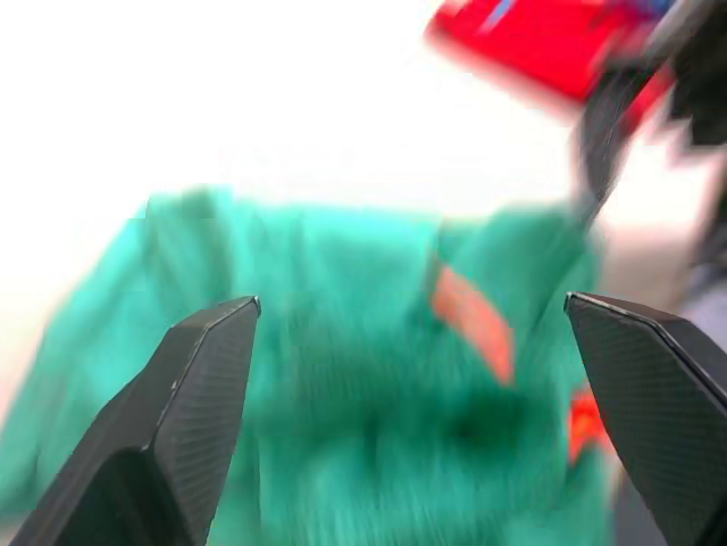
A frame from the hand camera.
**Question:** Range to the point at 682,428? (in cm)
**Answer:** 6.5 centimeters

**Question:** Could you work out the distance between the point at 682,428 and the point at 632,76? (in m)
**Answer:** 0.163 meters

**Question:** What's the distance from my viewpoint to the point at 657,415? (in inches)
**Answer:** 2.8 inches

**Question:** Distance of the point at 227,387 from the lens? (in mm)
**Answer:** 79 millimeters

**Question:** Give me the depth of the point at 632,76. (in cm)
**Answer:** 17.7 centimeters

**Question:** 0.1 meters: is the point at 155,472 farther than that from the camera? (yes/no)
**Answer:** no

